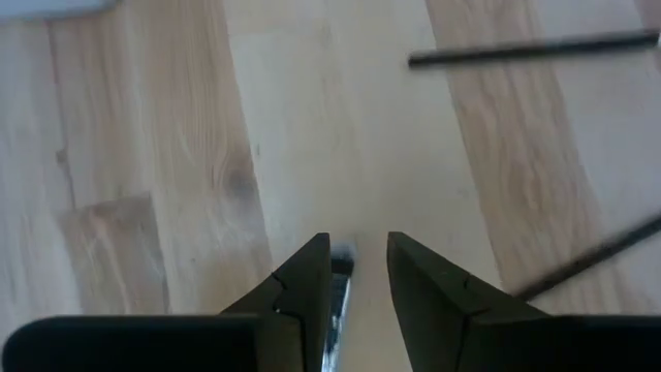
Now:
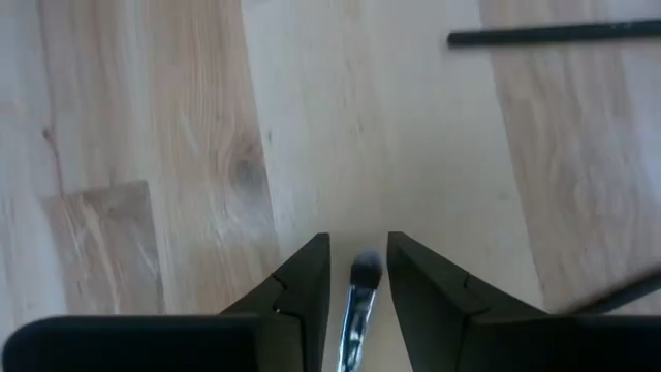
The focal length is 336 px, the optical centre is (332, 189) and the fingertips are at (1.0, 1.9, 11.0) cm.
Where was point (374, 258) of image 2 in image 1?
[346, 249]
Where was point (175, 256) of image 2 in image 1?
[178, 260]
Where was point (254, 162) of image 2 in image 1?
[246, 174]
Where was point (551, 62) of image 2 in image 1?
[497, 78]
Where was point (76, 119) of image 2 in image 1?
[86, 143]
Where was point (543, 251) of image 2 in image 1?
[499, 237]
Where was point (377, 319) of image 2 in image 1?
[355, 304]
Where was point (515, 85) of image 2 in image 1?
[468, 97]
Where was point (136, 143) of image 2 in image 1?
[140, 161]
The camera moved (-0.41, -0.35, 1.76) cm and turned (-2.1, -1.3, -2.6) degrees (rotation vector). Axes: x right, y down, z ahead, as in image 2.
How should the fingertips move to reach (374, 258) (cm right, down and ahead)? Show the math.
Same point in image 1: (346, 249)
Lens distortion: small, but the point shifts too little to triangulate reliably
Depth ≈ 11.8 cm
Right of the camera = (x - centre x) · depth / focal length = (374 - 332) · 11.8 / 336 = 1.5 cm
Down from the camera = (y - centre y) · depth / focal length = (258 - 189) · 11.8 / 336 = 2.4 cm
Offset = (right, down, depth) - fingertips = (1.5, 2.4, 11.8) - (1.0, 1.9, 11.0) = (0.5, 0.5, 0.8) cm
Would the fingertips close on that exact spot? maybe
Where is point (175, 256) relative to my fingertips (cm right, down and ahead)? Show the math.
Same point in image 1: (178, 260)
Lens distortion: small, but the point shifts too little to triangulate reliably
Depth ≈ 11.9 cm
Right of the camera = (x - centre x) · depth / focal length = (175 - 332) · 11.9 / 336 = -5.6 cm
Down from the camera = (y - centre y) · depth / focal length = (256 - 189) · 11.9 / 336 = 2.4 cm
Offset = (right, down, depth) - fingertips = (-5.6, 2.4, 11.9) - (1.0, 1.9, 11.0) = (-6.6, 0.5, 0.9) cm
Would the fingertips close on that exact spot? no
